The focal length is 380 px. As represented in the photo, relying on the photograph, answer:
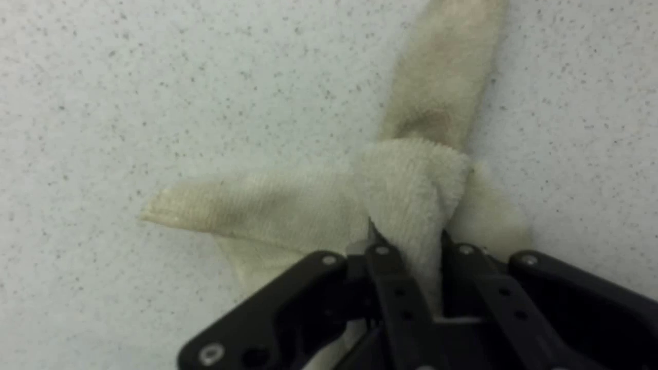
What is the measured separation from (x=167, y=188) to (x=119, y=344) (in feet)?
0.34

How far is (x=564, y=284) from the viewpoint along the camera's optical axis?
0.11 meters

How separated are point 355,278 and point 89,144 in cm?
14.8

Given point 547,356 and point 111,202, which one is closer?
point 547,356

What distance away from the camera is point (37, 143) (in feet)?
0.60

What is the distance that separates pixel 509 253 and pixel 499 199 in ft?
0.09

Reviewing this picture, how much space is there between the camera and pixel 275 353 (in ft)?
0.28

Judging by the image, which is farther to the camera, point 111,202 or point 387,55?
point 111,202

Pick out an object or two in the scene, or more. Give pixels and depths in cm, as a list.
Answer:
- cloth [411,190]: 14.2 cm

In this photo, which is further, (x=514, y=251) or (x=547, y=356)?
(x=514, y=251)

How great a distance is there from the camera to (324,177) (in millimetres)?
179

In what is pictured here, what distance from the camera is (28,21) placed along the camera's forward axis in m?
0.17

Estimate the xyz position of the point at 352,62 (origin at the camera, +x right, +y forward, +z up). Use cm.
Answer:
(1.0, 17.1, 5.6)

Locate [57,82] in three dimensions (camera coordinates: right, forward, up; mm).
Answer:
(-126, 175, 48)

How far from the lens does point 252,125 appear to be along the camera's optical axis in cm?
17.9

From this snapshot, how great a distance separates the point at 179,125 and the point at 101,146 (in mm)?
41

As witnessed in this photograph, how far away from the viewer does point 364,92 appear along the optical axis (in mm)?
174

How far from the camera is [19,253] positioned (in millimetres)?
200
